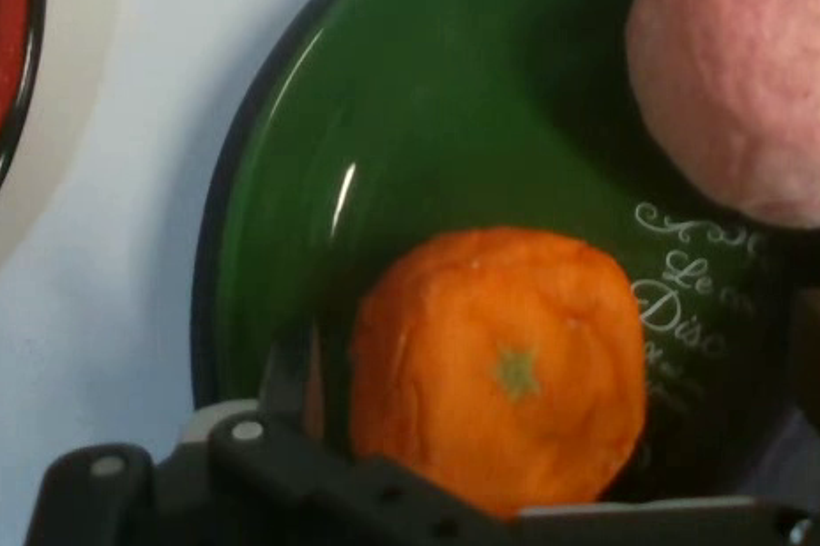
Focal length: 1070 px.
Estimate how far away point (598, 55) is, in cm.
26.7
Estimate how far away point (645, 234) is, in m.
0.259
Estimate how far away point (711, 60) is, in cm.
21.5
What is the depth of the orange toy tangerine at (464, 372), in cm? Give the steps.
True span ≈ 5.6 cm
Edges: (352, 372), (644, 372)
Span in pixels = 644 - 352 = 292 px
Distance from the camera = focal length · true span / span in pixels = 1070 · 5.6 / 292 = 20.5 cm
